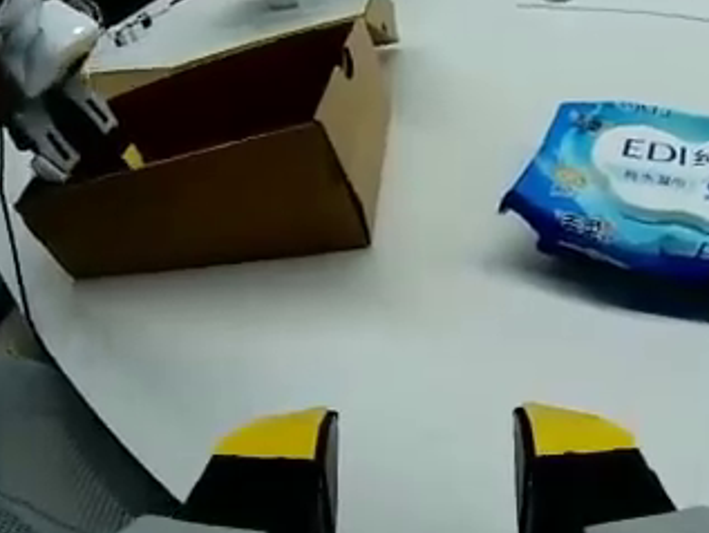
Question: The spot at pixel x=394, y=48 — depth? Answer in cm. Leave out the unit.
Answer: 47.3

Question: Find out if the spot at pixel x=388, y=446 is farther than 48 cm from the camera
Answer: no

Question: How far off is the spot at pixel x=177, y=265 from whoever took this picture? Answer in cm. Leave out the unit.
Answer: 33.5

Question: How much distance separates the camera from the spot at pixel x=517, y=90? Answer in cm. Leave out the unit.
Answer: 34.7

